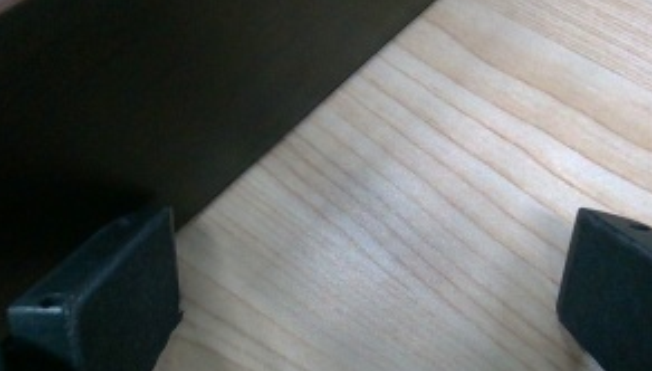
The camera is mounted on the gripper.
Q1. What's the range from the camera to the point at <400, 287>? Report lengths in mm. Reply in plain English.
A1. The camera is separated from the point at <400, 287> by 103 millimeters.

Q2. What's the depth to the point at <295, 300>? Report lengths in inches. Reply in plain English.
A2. In camera coordinates, the point at <295, 300> has a depth of 4.0 inches.

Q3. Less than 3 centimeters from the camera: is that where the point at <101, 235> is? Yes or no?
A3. no

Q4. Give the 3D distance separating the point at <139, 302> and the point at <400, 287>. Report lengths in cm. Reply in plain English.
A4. Between the point at <139, 302> and the point at <400, 287>, the distance is 5.4 centimeters.

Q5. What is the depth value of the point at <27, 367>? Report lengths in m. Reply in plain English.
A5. In camera coordinates, the point at <27, 367> has a depth of 0.056 meters.

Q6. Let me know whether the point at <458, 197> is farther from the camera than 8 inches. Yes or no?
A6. no

